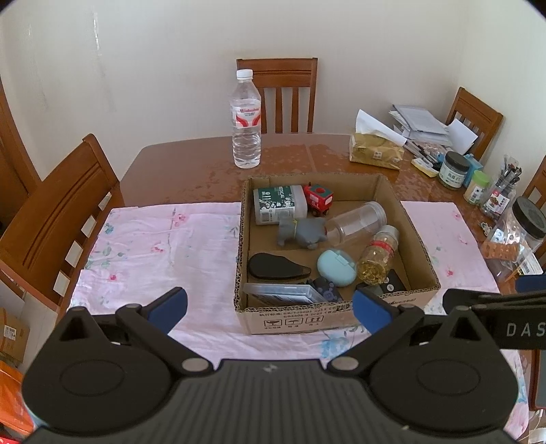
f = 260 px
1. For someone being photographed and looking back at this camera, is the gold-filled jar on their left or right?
left
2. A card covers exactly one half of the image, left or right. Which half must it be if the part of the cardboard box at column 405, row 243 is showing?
left
